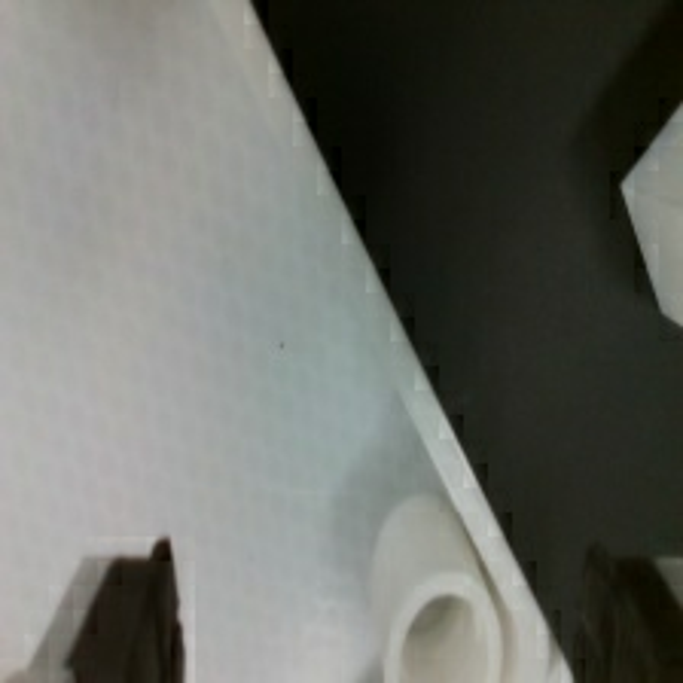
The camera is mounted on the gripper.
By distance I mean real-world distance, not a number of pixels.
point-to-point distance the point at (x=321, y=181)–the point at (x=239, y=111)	0.025 m
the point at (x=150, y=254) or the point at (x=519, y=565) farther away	the point at (x=519, y=565)
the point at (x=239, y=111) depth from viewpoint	0.131 m
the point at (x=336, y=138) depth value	0.137 m
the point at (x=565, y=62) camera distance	0.142 m
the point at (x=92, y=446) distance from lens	0.141 m
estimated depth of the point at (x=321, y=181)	0.137 m
